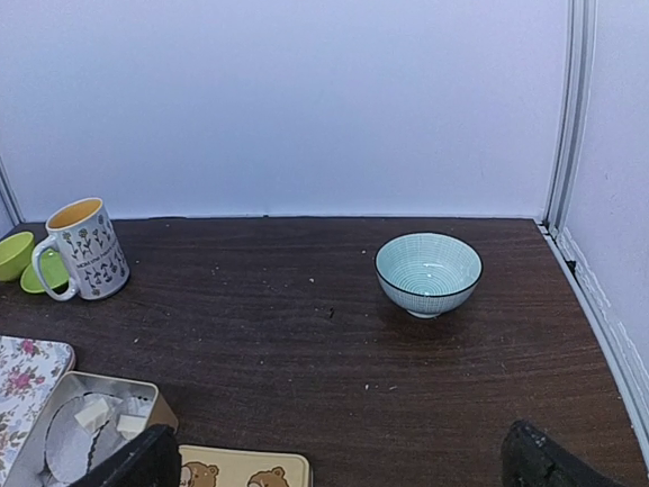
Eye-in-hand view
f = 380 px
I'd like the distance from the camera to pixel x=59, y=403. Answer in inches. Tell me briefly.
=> The camera is separated from pixel x=59, y=403 by 11.0 inches.
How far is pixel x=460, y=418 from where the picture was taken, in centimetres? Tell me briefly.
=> Relative to the camera, pixel x=460, y=418 sits at a depth of 28.5 centimetres.
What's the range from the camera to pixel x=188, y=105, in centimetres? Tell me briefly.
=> From the viewpoint of this photo, pixel x=188, y=105 is 56.2 centimetres away.
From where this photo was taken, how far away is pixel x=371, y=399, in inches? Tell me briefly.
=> Along the camera's viewing axis, pixel x=371, y=399 is 12.4 inches out.
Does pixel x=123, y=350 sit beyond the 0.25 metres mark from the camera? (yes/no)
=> yes
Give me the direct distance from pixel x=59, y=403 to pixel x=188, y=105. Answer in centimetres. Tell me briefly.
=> Straight-line distance, pixel x=59, y=403 to pixel x=188, y=105: 46.9 centimetres.
